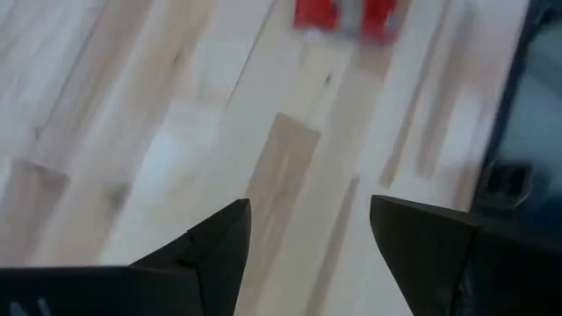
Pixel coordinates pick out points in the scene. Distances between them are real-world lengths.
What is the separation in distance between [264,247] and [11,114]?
0.237 metres

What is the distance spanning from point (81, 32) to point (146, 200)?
0.507 feet

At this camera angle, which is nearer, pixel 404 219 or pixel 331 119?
pixel 404 219

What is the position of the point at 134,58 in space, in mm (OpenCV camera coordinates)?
(-133, -92, 252)

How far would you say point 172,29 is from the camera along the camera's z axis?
0.861 feet

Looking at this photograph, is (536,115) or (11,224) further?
(536,115)

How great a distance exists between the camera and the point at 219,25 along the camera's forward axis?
275 mm

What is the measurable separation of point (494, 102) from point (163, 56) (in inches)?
15.48

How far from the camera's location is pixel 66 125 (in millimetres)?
234

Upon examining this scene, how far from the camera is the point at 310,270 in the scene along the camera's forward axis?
282 mm

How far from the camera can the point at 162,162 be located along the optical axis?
0.825 feet

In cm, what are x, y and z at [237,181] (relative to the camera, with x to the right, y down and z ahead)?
(-4.3, 1.9, 26.9)

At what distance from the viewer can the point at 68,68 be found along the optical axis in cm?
23.7

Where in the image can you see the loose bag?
(352, 16)

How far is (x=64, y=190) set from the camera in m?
0.230

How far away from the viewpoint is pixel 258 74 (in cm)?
28.1

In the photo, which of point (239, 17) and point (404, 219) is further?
point (239, 17)

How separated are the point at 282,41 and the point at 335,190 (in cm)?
16.3
